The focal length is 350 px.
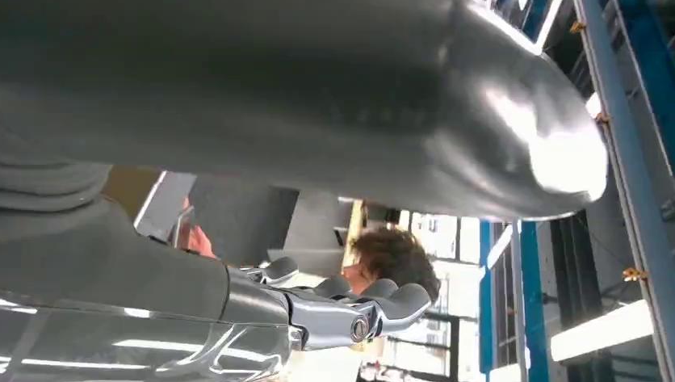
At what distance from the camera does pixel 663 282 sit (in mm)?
1993

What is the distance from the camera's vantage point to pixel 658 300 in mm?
1948

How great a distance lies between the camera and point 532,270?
14.713ft

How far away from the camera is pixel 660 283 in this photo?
1993 mm

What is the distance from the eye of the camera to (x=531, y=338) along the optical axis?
406.7cm
